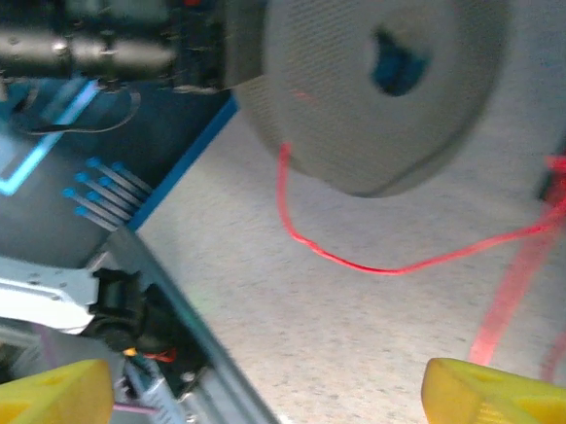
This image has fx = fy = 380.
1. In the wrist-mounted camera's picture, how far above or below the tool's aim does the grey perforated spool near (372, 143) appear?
Up by 0.015m.
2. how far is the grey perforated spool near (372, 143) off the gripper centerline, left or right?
Right by 0.074m.
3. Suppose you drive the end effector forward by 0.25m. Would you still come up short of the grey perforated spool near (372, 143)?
No.
